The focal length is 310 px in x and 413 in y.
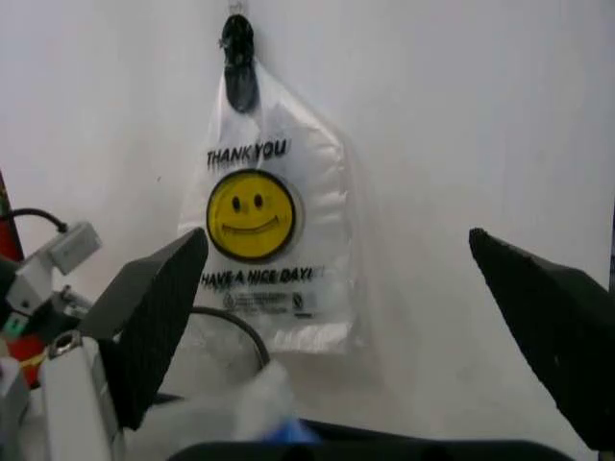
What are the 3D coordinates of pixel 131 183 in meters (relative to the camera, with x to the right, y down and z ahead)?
(-0.379, -0.081, 0.673)

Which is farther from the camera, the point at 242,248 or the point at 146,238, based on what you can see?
the point at 146,238

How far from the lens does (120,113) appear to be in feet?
2.120

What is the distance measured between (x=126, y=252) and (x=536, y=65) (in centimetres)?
80.6

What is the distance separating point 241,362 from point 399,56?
1.527 ft

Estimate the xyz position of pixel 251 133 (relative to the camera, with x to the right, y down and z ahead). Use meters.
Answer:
(-0.089, -0.124, 0.514)

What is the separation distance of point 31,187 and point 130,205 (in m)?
0.335

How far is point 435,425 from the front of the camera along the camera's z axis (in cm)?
54.0

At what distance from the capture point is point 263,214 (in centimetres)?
52.1

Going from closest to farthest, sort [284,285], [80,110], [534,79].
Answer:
[534,79]
[284,285]
[80,110]

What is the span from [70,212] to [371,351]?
29.55 inches

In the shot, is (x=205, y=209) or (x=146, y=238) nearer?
(x=205, y=209)

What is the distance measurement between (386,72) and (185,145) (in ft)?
1.266

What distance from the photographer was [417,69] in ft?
1.456

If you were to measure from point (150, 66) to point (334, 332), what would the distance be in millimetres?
512

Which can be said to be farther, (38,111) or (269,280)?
(38,111)

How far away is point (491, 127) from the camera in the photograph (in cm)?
42.6

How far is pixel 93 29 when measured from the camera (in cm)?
62.7

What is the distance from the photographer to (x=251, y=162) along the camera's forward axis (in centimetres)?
51.5

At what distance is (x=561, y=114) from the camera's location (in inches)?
15.66

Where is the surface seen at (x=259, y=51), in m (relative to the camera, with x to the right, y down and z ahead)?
(-0.075, -0.228, 0.516)

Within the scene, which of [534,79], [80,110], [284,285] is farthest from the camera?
[80,110]

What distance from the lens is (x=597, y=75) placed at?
379mm
